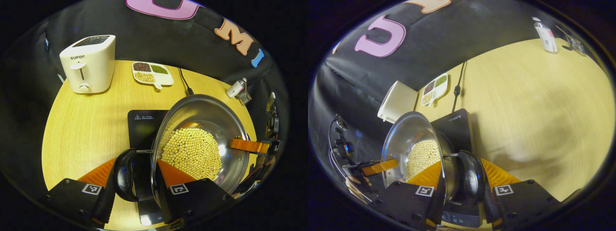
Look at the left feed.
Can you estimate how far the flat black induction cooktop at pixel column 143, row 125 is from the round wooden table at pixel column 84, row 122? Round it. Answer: Approximately 15 centimeters
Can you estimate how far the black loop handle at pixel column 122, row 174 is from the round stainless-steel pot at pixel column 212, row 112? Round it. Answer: Approximately 23 centimeters
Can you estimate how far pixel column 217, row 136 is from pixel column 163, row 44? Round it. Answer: Approximately 44 centimeters
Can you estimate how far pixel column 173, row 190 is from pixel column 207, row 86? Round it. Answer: Approximately 56 centimeters
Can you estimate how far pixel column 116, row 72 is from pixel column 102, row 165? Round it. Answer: Approximately 35 centimeters
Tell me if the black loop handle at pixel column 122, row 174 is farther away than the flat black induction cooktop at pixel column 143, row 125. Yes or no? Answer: No
